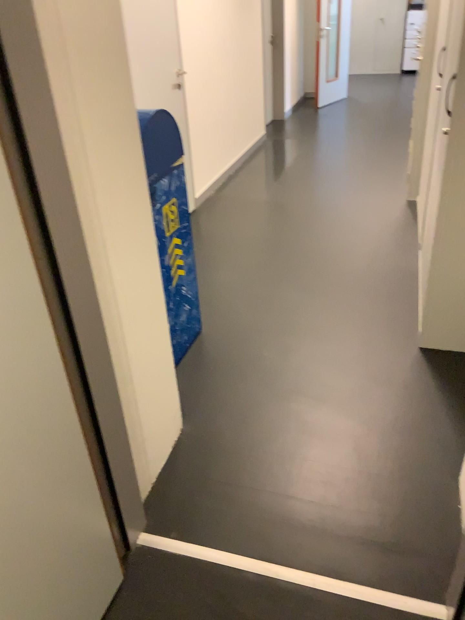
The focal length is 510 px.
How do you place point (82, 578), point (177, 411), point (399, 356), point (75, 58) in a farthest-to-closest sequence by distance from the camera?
point (399, 356) > point (177, 411) > point (82, 578) > point (75, 58)

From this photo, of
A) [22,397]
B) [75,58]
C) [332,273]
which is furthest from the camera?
[332,273]

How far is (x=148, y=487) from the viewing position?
5.61ft

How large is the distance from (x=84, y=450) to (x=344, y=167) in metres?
4.31

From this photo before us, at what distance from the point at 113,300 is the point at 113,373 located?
19cm

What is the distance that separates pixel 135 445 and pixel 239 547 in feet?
1.45

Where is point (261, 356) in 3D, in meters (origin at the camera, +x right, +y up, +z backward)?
(0.14, -0.25, -2.41)

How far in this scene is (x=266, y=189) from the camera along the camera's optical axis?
4.55m

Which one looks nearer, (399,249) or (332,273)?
(332,273)

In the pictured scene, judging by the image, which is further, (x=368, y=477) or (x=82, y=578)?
(x=368, y=477)

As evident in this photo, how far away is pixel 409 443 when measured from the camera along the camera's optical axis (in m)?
1.88

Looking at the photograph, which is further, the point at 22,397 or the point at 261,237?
the point at 261,237

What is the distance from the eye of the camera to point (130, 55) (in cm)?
319

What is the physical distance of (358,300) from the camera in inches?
110

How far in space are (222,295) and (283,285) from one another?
361 mm

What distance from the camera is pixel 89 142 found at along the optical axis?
1.21m

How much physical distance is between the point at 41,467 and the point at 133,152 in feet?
2.71

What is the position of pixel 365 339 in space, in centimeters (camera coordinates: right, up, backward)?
(65, -17, -248)

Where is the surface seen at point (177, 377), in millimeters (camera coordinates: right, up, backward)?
(-240, -327, -2256)

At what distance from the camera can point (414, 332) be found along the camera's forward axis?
98.1 inches

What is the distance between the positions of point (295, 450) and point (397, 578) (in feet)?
1.81

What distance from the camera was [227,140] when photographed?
4711mm

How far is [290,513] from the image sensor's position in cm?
165
